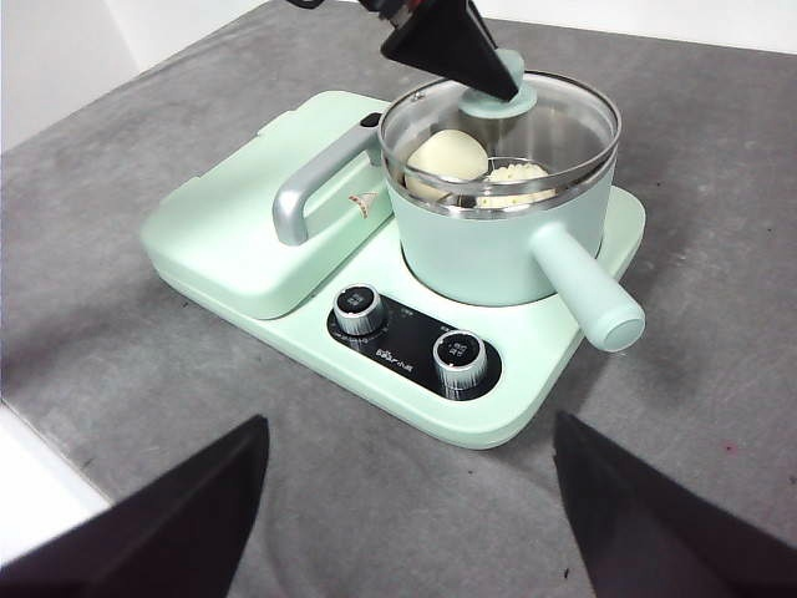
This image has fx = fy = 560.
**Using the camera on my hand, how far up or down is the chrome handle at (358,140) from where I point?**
2.8 centimetres up

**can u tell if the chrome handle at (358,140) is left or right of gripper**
left

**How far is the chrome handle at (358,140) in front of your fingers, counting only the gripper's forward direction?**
around 34.5 centimetres

